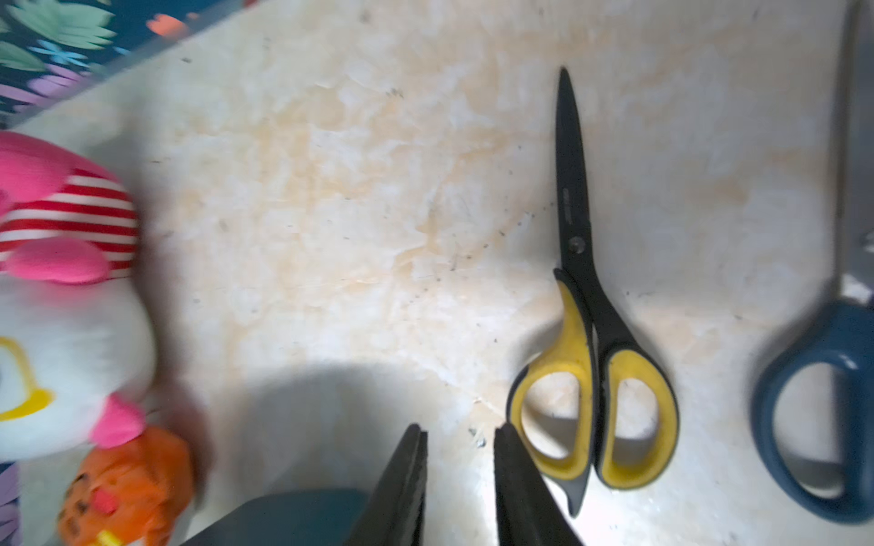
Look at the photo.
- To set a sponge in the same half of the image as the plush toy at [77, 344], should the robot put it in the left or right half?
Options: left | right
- left
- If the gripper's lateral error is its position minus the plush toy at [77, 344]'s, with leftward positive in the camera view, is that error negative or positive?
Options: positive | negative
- negative
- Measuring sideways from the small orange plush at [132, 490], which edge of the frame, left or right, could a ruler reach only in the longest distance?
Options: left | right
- right
